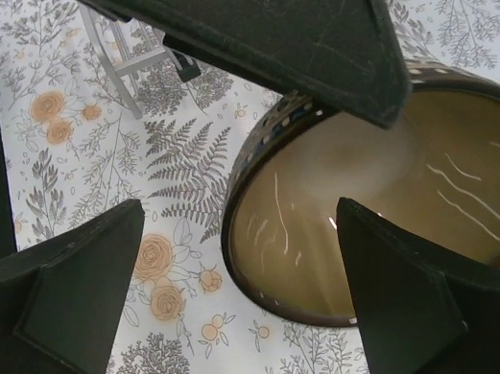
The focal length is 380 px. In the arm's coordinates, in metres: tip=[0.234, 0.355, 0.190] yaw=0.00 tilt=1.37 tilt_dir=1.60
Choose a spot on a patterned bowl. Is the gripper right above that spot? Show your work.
Patterned bowl: at (458, 174)
Where the gripper would land: (238, 207)
Error right in the image ≈ 0.086 m
Error up in the image ≈ 0.011 m
Image right, in the arm's axes = (cos(yaw), sin(yaw)) = (cos(0.00), sin(0.00)) = (1.000, 0.000)
Image up, in the arm's axes = (-sin(yaw), cos(yaw)) = (0.000, 1.000)
Move = error right × image right + error up × image up = 0.086 × (1.000, 0.000) + 0.011 × (0.000, 1.000) = (0.086, 0.011) m
Target = tip + move = (0.234, 0.355) + (0.086, 0.011) = (0.320, 0.366) m
Length of the move = √(0.086² + 0.011²) = 0.087 m
Lined up (within 0.02 m)? 0.087 ≥ 0.02, so no
